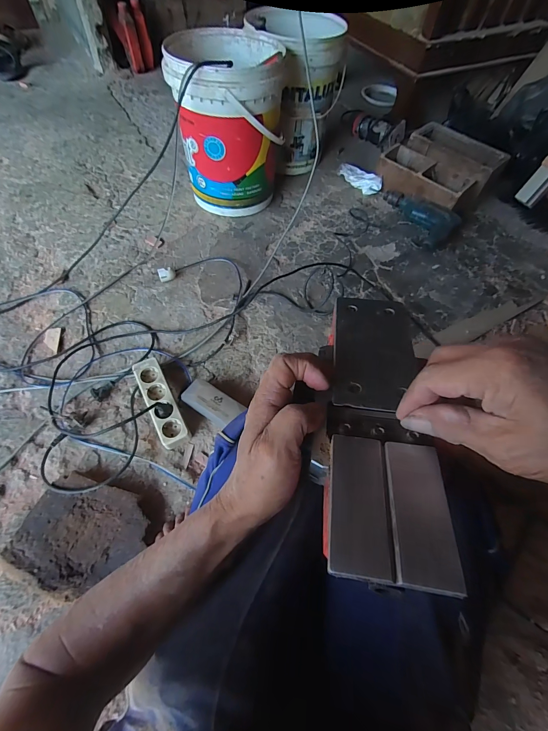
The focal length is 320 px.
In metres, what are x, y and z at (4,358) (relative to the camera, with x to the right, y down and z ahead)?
(-0.642, -0.017, 0.768)

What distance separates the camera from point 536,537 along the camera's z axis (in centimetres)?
58.3

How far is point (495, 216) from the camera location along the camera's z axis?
42.81 inches

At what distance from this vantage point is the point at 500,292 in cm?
90.5

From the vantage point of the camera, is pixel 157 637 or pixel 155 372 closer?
pixel 157 637

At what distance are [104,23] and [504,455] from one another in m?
2.205

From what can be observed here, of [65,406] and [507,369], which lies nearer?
[507,369]

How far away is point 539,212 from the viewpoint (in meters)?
1.073

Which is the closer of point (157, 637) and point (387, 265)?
point (157, 637)

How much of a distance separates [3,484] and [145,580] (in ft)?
1.849

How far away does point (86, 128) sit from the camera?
129.5cm

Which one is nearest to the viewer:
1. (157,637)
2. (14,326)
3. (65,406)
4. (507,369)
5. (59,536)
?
(507,369)

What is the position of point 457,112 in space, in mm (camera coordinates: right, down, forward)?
(626, -864, 1101)

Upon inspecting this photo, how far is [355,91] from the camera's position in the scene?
1502 mm

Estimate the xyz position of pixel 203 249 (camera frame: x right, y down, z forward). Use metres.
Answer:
(-0.212, -0.345, 0.961)

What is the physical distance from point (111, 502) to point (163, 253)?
0.685 m

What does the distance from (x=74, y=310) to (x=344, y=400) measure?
840 millimetres

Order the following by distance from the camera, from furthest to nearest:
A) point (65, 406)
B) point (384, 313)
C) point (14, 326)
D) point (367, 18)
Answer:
point (367, 18), point (14, 326), point (65, 406), point (384, 313)

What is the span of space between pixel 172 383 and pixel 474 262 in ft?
3.056

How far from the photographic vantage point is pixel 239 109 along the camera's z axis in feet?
2.550

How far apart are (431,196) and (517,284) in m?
0.375

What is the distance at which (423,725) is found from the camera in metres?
0.262

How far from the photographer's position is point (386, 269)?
3.088 feet
